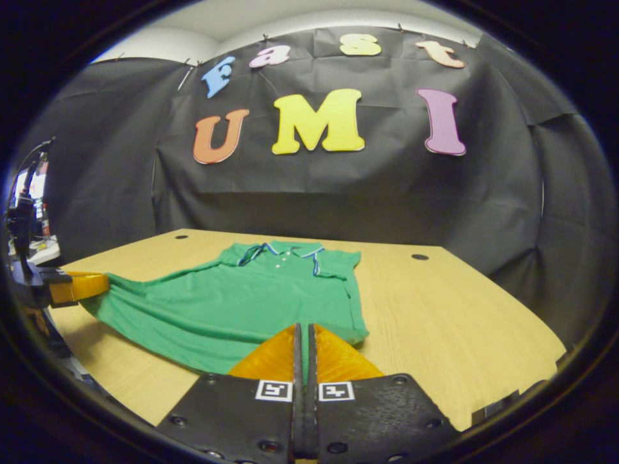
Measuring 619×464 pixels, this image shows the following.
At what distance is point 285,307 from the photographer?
315 millimetres

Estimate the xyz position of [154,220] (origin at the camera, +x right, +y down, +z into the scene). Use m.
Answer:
(-0.850, -0.082, 0.896)

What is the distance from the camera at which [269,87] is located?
715mm

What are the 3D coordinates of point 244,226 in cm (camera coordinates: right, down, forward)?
(-27.5, -2.7, 83.8)

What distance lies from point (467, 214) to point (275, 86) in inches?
39.22

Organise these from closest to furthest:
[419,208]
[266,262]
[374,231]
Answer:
[266,262] → [419,208] → [374,231]

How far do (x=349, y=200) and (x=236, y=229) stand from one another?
49.1 centimetres

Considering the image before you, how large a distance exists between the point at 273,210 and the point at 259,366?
737 millimetres

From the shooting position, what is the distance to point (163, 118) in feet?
2.608

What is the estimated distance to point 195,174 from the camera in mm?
837

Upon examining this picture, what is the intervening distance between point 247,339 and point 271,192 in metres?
0.641

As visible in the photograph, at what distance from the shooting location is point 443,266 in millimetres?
473

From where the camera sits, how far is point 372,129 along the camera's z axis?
631 mm

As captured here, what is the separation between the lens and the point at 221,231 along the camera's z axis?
871 mm

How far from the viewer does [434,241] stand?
2.154 ft

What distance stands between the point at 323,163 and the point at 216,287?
57.9 centimetres

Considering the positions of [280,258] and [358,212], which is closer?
[280,258]

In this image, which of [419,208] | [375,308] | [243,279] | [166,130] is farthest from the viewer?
[166,130]

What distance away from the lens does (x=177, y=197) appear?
889 mm

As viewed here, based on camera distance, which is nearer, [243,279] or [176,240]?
[243,279]

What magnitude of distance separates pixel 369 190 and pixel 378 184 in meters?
0.041

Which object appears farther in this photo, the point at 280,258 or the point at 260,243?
the point at 260,243

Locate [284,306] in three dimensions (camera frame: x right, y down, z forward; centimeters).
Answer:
(-4.1, 13.9, 31.7)
